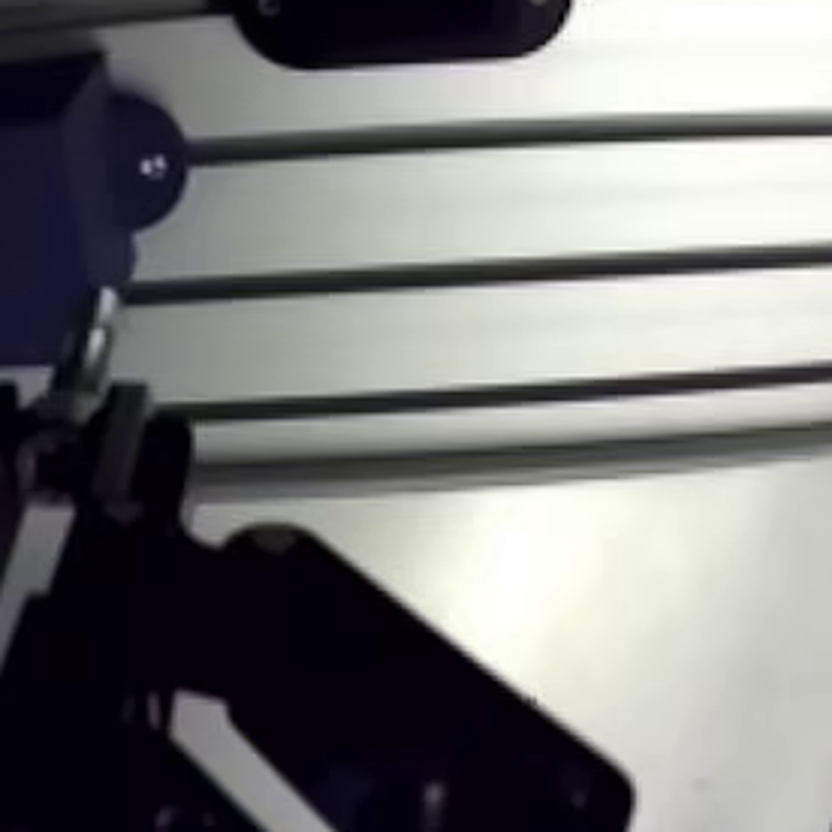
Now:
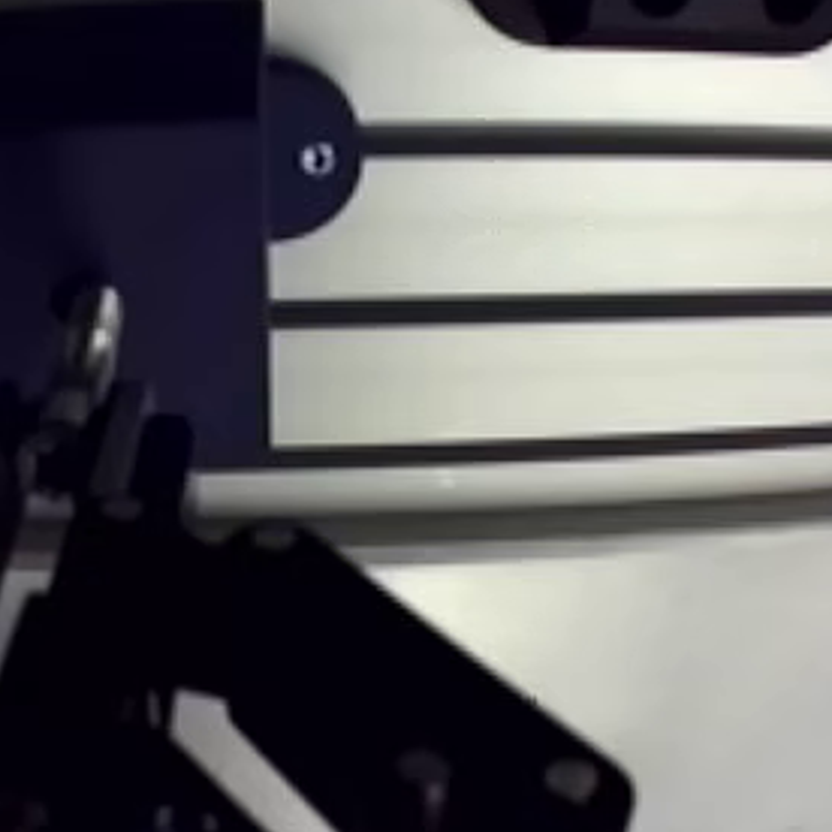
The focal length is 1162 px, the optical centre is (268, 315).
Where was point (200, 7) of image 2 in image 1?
[59, 61]
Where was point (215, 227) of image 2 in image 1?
[40, 201]
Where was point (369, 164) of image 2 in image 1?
[196, 170]
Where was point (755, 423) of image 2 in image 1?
[563, 377]
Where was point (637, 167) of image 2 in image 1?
[412, 161]
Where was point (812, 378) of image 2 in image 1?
[607, 335]
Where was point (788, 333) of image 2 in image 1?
[575, 295]
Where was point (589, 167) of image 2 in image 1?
[372, 164]
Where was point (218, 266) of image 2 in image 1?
[46, 229]
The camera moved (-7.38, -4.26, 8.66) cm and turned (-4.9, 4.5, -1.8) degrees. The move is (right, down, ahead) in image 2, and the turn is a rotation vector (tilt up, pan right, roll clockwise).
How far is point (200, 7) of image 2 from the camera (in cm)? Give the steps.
Match in image 1: (59, 61)
Lens distortion: too large to triangulate
Depth: about 25.0 cm
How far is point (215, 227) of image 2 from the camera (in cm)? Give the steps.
Match in image 1: (40, 201)
Lens distortion: small
Without the rotation = (40, 201) rotated by (4.9, -4.5, 1.8) degrees = (-55, 88)
Shift in x = -55 - 215 = -270 px
Pixels from centre = -55 - 268 = -323 px
Depth = (focal length * move right - pixels from centre * move ahead) / shift = (1162 * (-7.38) - (-323) * 8.66) / (-270) = (-8575.56 - (-2797.18)) / (-270) = -5778.38 / (-270) = 21.4 cm
